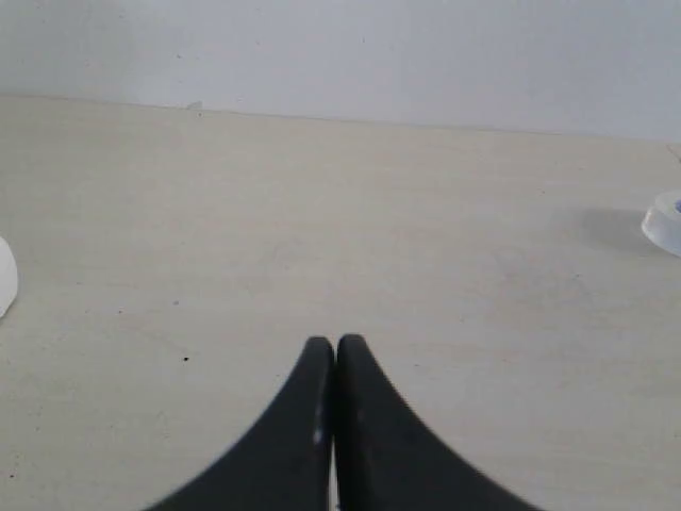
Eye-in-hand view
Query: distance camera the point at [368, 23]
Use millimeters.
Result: Somewhere near 600 mm.
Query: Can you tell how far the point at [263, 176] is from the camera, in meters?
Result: 0.553 m or so.
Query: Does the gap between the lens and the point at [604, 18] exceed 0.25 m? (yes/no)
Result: Yes
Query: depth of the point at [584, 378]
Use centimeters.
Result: It's about 34.4 cm away.
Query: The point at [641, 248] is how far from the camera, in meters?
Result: I'd say 0.471 m.
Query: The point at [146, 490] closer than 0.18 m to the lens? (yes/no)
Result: No
